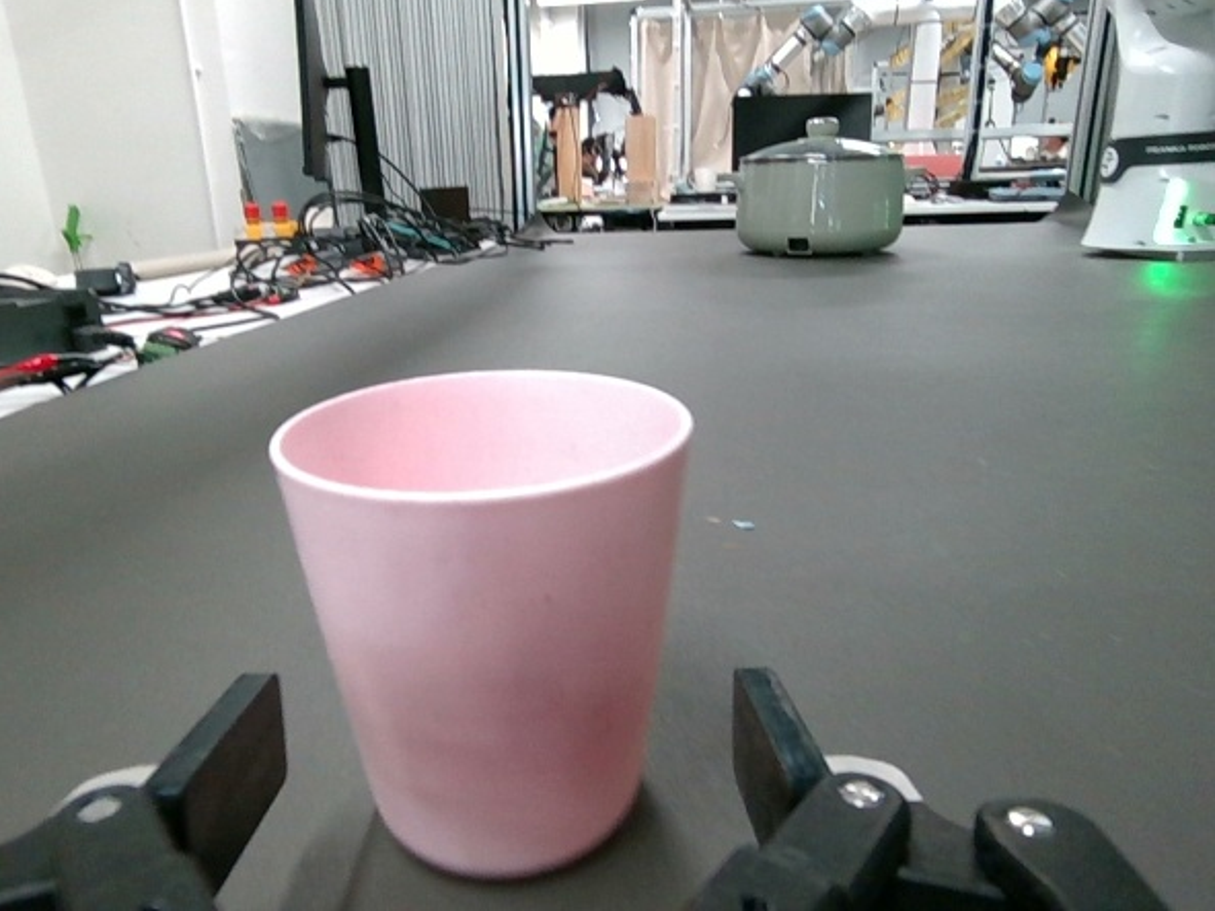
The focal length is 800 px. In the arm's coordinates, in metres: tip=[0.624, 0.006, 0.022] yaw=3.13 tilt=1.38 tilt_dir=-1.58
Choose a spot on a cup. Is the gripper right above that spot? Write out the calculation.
Cup: at (486, 613)
Where the gripper would land: (519, 790)
Offset right in the image ≈ 0.001 m
Offset up in the image ≈ -0.032 m (measured in the arm's xy plane; from this camera angle, the point appears above the landing spot)
Image right, in the arm's axes = (cos(yaw), sin(yaw)) = (cos(3.13), sin(3.13)) = (-1.000, 0.012)
Image up, in the arm's axes = (-sin(yaw), cos(yaw)) = (-0.012, -1.000)
Move = offset right × image right + offset up × image up = 0.001 × (-1.000, 0.012) + (-0.032) × (-0.012, -1.000) = (-0.001, 0.032) m
Goal = tip + move = (0.624, 0.006) + (-0.001, 0.032) = (0.623, 0.038) m
Length of the move = √((-0.001)² + 0.032²) = 0.032 m
Lined up (within 0.02 m)? 0.032 ≥ 0.02, so no
